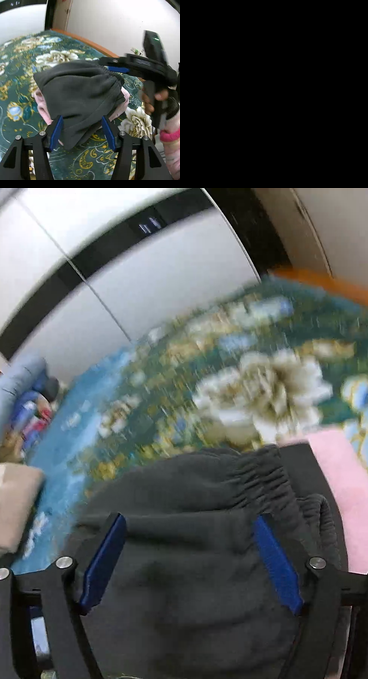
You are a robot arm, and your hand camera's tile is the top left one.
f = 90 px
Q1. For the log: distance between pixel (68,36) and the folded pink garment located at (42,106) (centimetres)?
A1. roughly 92.1 centimetres

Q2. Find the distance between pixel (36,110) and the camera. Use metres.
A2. Around 0.232 metres.

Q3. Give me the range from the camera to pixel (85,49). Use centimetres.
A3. Pixel (85,49) sits about 64.5 centimetres away.

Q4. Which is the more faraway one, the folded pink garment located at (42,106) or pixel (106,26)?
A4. Pixel (106,26), it's more distant.

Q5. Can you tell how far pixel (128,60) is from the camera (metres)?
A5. It's 0.132 metres away.

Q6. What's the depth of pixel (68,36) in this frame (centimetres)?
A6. It's roughly 82.2 centimetres from the lens.

